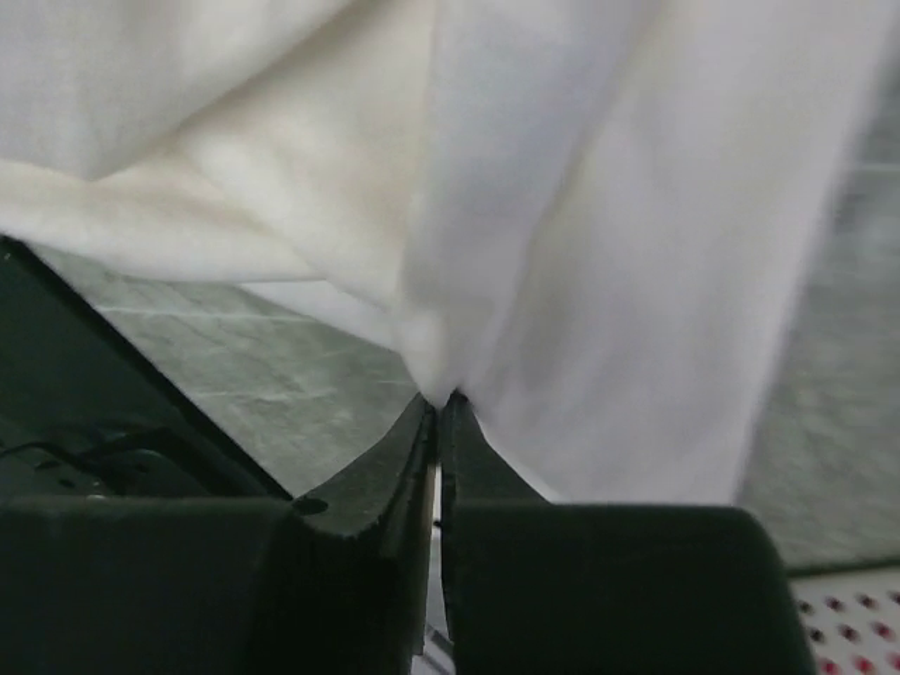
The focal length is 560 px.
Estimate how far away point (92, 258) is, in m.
0.12
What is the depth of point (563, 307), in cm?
15.2
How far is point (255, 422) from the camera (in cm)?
19.8
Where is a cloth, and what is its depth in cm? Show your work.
Position in the image: (557, 200)
Endpoints: (69, 251), (812, 251)
Size in pixels = 812 - 69 = 743 px
Real size ≈ 16.9 cm
Distance from the camera = focal length * real size / size in pixels = 560 * 16.9 / 743 = 12.7 cm
